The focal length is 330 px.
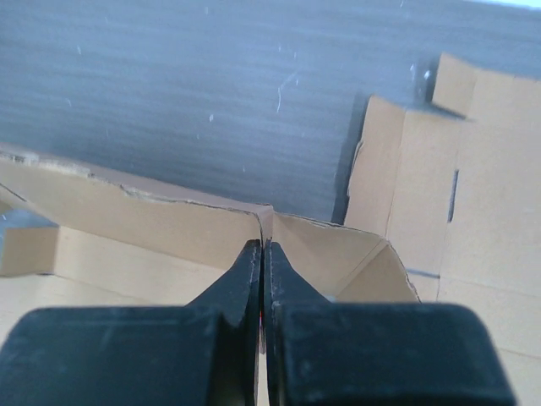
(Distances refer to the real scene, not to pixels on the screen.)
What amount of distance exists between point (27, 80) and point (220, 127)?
26.5 cm

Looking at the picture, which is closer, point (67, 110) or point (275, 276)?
point (275, 276)

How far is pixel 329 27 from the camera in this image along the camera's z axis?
1.336 ft

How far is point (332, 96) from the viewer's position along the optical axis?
394mm

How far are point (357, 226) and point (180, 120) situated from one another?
0.798 ft

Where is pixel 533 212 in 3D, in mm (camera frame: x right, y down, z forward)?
(293, 6, 359)

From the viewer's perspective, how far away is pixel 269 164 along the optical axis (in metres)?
0.39

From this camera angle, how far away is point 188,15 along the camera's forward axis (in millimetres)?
423

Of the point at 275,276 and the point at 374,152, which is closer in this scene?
the point at 275,276

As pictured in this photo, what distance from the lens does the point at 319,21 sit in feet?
1.34

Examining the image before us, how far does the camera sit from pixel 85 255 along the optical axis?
1.252 feet

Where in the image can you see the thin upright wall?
[135, 216]

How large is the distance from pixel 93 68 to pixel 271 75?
0.23 m

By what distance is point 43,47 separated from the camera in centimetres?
43.2

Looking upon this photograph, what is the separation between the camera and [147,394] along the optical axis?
29 mm

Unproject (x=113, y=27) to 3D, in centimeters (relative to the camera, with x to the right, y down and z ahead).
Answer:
(-19.9, -23.4, 42.9)

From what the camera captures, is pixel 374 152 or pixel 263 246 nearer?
pixel 263 246

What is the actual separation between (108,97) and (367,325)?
1.508 ft
